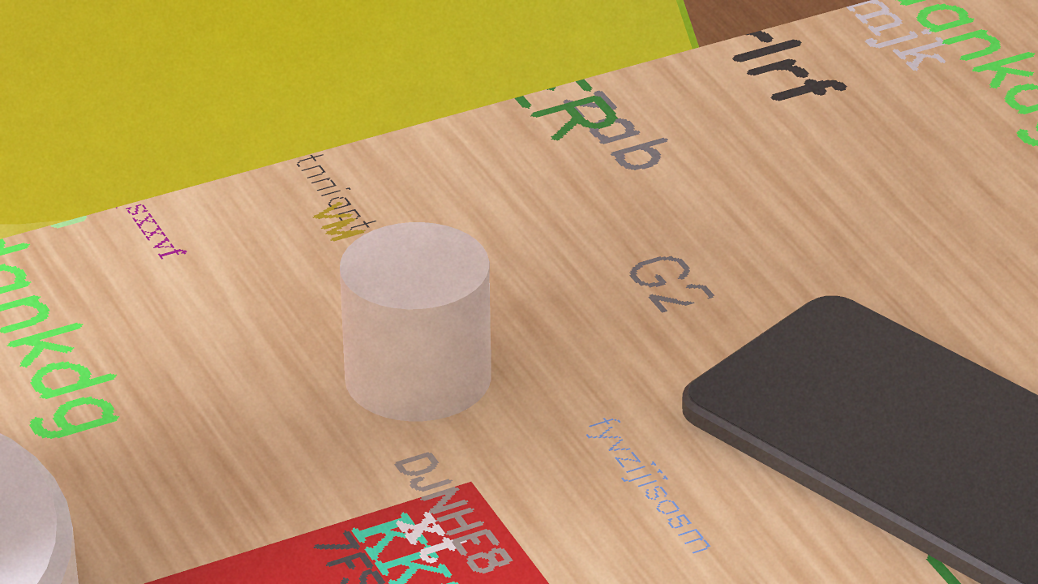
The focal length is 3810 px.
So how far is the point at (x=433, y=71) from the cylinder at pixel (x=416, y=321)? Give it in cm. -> 107.3
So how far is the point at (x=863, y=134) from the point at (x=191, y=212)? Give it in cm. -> 22.4
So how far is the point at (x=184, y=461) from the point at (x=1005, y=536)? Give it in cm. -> 24.2
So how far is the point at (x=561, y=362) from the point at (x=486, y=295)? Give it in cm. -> 4.3
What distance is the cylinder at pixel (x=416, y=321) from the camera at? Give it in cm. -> 112.0
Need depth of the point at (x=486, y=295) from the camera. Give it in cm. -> 113.4
